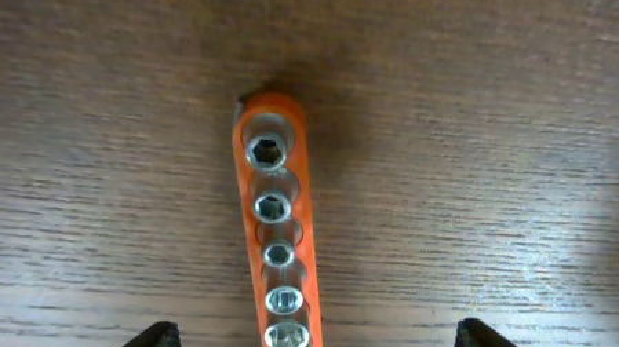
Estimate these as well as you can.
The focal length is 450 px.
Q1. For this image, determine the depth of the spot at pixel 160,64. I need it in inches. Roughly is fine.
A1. Somewhere near 4 inches.

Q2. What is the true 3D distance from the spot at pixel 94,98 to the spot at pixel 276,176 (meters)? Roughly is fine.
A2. 0.05 meters or so.

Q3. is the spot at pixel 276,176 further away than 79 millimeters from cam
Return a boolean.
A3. True

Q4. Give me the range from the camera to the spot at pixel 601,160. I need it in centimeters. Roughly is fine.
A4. It's about 11 centimeters away.

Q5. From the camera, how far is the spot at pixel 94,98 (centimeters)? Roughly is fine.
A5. Roughly 11 centimeters.

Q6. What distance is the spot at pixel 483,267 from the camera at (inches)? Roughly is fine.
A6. Looks like 5 inches.

